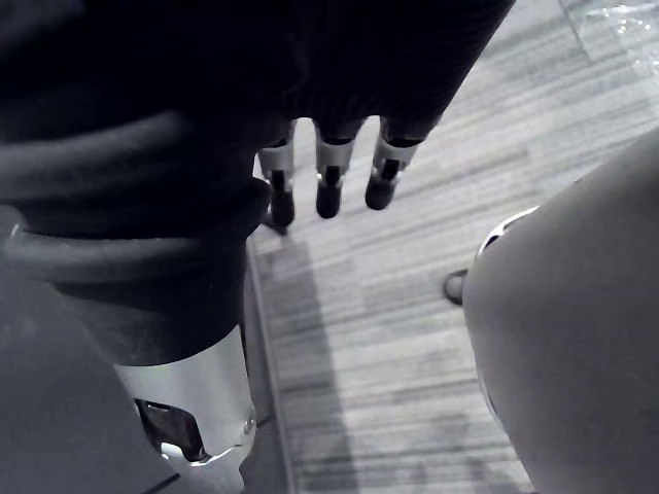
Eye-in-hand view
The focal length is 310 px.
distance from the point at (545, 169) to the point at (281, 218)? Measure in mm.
Approximately 536 millimeters.
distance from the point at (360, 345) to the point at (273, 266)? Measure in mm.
Approximately 246 millimeters.
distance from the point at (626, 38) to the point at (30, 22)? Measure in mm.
Approximately 791 millimeters.
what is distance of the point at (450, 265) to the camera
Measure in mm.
Approximately 547 millimeters.
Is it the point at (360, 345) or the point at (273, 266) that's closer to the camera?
The point at (360, 345).
